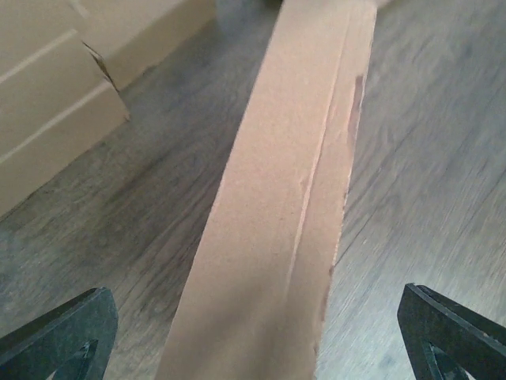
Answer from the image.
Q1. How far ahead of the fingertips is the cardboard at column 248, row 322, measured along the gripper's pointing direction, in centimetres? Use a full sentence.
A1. Measured along the approach axis, the fingertips are short of the cardboard at column 248, row 322 by 2.3 centimetres.

